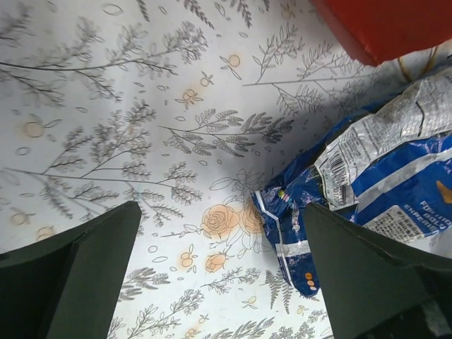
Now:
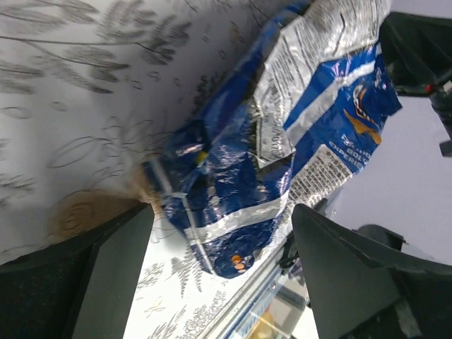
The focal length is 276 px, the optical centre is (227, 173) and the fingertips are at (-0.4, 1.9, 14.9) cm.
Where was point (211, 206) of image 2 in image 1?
[293, 230]
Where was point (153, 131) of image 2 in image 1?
[264, 179]
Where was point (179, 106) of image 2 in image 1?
[281, 166]
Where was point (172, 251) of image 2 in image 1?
[268, 265]
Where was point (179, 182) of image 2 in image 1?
[268, 205]
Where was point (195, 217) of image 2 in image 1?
[282, 236]
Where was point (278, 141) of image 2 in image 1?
[338, 192]
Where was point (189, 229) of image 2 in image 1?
[278, 244]
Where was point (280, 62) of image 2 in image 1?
[348, 143]
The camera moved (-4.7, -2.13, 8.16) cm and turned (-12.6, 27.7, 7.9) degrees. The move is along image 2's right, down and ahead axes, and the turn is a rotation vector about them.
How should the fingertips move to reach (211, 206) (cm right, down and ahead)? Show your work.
In image 1: (293, 230)
Lens distortion: small
With the camera's turn undone = (293, 230) rotated by (12.6, -27.7, -7.9) degrees = (160, 167)
Parallax in x = 160 - 211 = -51 px
Pixels from centre = 160 - 227 = -67 px
Depth = (focal length × move right - pixels from centre × move ahead) / parallax = (276 × (-4.7) - (-67) × 8.16) / (-51) = (-1297.2 - (-546.72)) / (-51) = -750.48 / (-51) = 14.7 cm
Right of the camera = (x - centre x) × depth / focal length = (211 - 227) × 14.7 / 276 = -0.9 cm
Down from the camera = (y - centre y) × depth / focal length = (206 - 173) × 14.7 / 276 = 1.8 cm
Offset = (right, down, depth) - fingertips = (-0.9, 1.8, 14.7) - (-0.4, 1.9, 14.9) = (-0.5, -0.1, -0.2) cm
Between the fingers? yes
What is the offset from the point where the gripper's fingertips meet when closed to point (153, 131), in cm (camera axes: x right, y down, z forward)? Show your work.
In image 1: (264, 179)
Lens distortion: small
With the camera's turn undone = (264, 179) rotated by (12.6, -27.7, -7.9) degrees = (121, 119)
Parallax in x = 121 - 153 = -32 px
Pixels from centre = 121 - 227 = -106 px
Depth = (focal length × move right - pixels from centre × move ahead) / parallax = (276 × (-4.7) - (-106) × 8.16) / (-32) = (-1297.2 - (-864.96)) / (-32) = -432.24 / (-32) = 13.5 cm
Right of the camera = (x - centre x) × depth / focal length = (153 - 227) × 13.5 / 276 = -3.6 cm
Down from the camera = (y - centre y) × depth / focal length = (131 - 173) × 13.5 / 276 = -2.1 cm
Offset = (right, down, depth) - fingertips = (-3.6, -2.1, 13.5) - (-0.4, 1.9, 14.9) = (-3.2, -4.0, -1.4) cm
Between the fingers? no
